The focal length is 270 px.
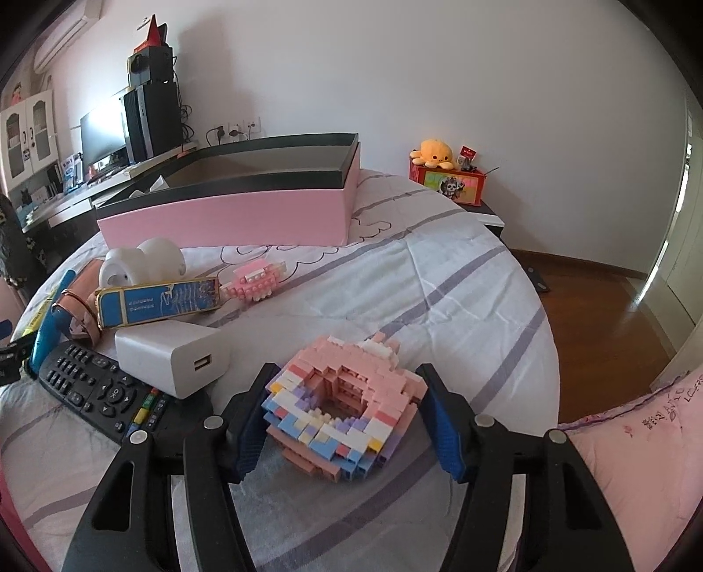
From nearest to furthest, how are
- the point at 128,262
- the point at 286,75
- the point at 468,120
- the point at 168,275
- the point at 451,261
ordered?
the point at 128,262 < the point at 168,275 < the point at 451,261 < the point at 286,75 < the point at 468,120

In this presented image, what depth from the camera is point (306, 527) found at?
0.220 ft

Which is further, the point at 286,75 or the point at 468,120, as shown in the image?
the point at 468,120

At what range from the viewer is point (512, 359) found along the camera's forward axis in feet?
0.391

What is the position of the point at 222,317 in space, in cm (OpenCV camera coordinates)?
(-7.4, 0.9, 14.9)

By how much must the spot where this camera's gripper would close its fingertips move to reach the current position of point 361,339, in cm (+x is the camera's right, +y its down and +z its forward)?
(0.6, -1.8, 0.4)

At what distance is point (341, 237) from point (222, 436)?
0.536 feet

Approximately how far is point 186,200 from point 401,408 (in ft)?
0.713

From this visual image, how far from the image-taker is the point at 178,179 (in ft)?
1.083

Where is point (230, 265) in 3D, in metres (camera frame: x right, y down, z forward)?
(-0.087, -0.027, 0.190)

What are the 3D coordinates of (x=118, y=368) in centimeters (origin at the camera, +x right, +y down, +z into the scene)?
(-12.2, 3.6, 10.4)

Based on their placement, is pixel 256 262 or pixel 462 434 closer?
pixel 462 434

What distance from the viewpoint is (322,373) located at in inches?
3.67

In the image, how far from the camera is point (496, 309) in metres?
0.147

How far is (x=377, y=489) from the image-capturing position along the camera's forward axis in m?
0.079

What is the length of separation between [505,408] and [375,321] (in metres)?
0.080

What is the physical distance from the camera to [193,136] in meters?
1.072

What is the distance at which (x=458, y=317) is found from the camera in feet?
0.470

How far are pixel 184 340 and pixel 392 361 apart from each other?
0.281ft

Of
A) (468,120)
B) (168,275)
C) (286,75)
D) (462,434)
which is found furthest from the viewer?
(468,120)

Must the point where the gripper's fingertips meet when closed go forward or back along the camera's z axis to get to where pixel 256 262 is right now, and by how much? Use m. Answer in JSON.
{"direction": "forward", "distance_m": 0.030}

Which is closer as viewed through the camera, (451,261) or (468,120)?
(451,261)

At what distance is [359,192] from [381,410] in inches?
10.40

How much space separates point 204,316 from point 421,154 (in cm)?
116.4

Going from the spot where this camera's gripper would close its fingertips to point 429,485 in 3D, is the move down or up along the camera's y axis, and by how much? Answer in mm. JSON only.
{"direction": "down", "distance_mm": 30}

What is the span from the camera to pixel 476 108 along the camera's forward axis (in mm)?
954

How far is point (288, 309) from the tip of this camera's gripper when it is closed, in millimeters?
51
